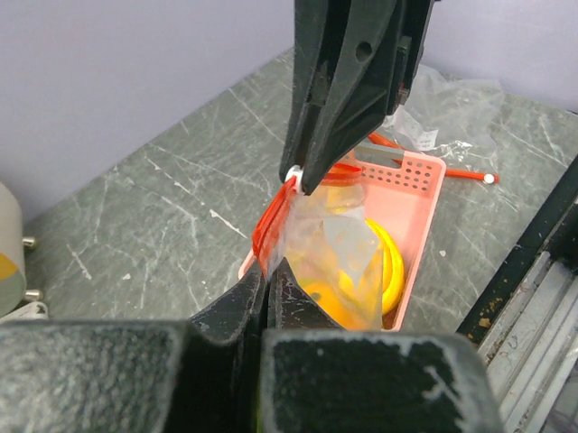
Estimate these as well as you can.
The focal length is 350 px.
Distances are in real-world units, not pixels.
The distance from the spot at 499,345 to the spot at 264,182 is forty-five centimetres.
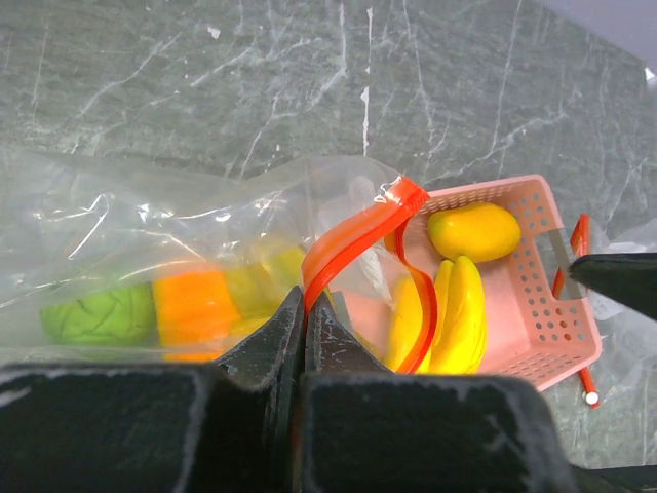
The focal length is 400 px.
The distance from the spot at 507,253 to the spot at 380,157 is eighteen centimetres.
